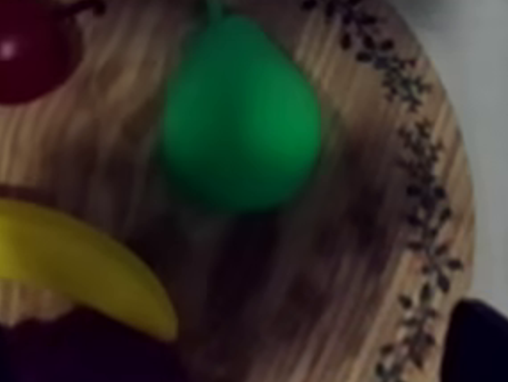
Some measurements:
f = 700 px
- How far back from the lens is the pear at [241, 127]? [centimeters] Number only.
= 24.7
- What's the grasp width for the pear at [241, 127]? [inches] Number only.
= 2.4
